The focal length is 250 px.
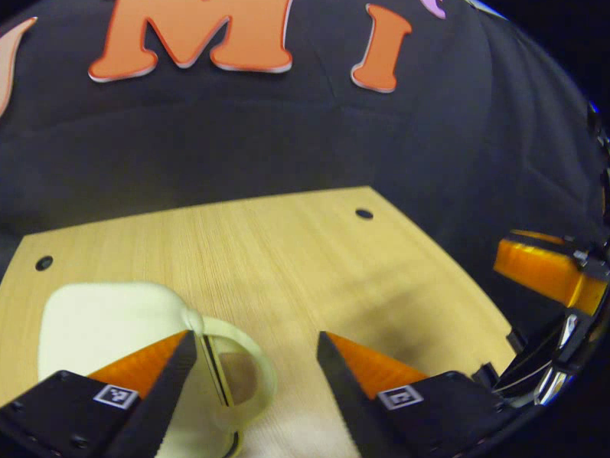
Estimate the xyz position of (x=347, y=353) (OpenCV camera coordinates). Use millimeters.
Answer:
(26, 75, 115)

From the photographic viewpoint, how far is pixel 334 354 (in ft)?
0.390

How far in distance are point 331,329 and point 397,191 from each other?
685 mm

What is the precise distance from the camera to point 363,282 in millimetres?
384

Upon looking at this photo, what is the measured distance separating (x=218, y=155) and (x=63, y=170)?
36.7 cm

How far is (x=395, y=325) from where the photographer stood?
1.061 ft

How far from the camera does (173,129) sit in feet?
1.312

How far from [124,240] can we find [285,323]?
421 millimetres

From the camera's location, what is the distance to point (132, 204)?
0.478m

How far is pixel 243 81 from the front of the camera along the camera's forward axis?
1.288 feet

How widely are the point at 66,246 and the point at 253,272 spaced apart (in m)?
0.517

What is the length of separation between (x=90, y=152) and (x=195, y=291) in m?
0.397

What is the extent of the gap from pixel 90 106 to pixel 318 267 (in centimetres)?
54.9

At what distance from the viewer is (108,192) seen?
1.393ft

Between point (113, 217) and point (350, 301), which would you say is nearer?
point (350, 301)

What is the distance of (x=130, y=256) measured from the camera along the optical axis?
41.4 cm

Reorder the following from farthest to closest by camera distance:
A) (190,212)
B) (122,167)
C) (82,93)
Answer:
(190,212)
(122,167)
(82,93)

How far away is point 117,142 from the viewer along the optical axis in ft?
1.158

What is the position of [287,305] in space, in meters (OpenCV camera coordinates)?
(-0.023, 0.131, 0.350)

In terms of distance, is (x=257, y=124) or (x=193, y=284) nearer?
(x=193, y=284)

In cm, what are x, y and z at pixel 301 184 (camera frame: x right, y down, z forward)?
(-0.8, -13.9, 66.4)

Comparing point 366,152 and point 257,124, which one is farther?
point 366,152

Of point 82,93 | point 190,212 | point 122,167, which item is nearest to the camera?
point 82,93
